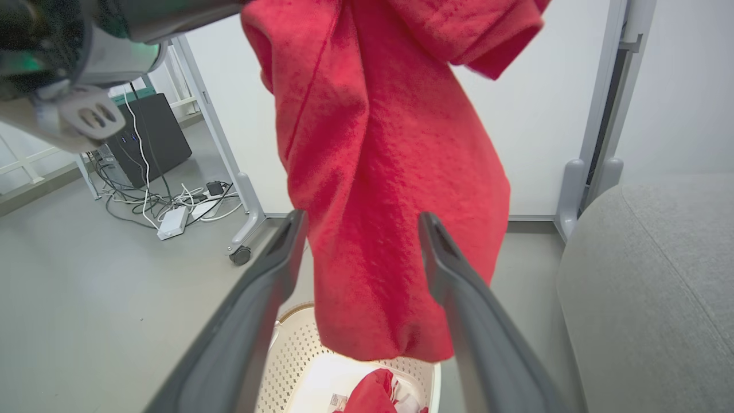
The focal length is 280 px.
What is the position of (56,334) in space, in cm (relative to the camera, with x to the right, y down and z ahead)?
(-91.7, 38.9, 77.7)

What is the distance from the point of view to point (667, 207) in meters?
0.316

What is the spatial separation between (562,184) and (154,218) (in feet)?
5.247

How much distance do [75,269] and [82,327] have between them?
1.346 ft

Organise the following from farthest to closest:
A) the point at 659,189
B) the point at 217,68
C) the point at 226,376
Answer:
the point at 217,68
the point at 659,189
the point at 226,376

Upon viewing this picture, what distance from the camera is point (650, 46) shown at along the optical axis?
1.626 ft

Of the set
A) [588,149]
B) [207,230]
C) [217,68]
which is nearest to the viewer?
[588,149]

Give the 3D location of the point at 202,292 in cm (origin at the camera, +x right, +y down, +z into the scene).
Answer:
(-48.2, 26.2, 82.8)

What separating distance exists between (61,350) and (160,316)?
0.932 ft

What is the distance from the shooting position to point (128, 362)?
663 millimetres

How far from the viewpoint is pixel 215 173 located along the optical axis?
1.712 metres

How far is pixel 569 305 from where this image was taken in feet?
1.419

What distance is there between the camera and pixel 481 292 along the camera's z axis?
7.1 cm

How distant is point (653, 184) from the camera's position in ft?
1.186

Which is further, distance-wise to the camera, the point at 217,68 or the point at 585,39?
the point at 217,68

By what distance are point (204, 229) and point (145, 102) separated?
1194 millimetres

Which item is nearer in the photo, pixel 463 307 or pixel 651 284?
pixel 463 307

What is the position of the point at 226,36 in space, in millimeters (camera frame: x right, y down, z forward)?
(-345, -424, 691)

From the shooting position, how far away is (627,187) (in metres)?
0.386

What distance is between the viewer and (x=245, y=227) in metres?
0.942

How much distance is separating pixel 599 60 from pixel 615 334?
1.727ft

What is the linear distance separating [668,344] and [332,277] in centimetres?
31.5

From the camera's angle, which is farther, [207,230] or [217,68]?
[207,230]
